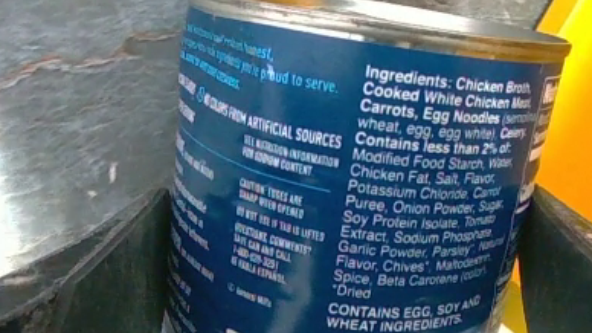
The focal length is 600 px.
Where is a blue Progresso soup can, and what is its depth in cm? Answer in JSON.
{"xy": [362, 138], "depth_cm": 9.8}
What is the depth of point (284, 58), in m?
0.097
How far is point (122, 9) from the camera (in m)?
0.152
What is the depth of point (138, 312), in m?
0.112
